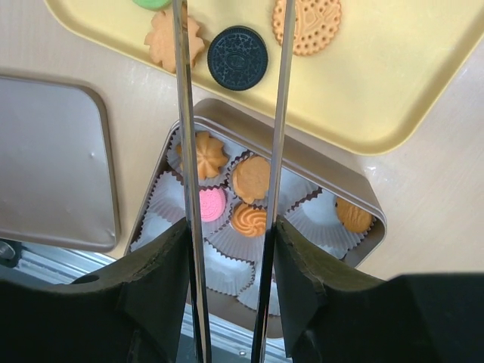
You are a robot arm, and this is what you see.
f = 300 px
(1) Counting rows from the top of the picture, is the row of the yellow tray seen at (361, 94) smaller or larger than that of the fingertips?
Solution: Smaller.
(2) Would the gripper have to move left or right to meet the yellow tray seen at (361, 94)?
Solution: Right.
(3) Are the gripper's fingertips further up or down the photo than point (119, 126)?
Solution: Down.
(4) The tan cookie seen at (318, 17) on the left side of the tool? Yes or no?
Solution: No.
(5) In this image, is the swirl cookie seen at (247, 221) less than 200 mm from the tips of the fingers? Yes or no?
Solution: Yes.
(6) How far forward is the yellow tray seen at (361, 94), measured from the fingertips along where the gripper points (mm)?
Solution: About 127 mm.
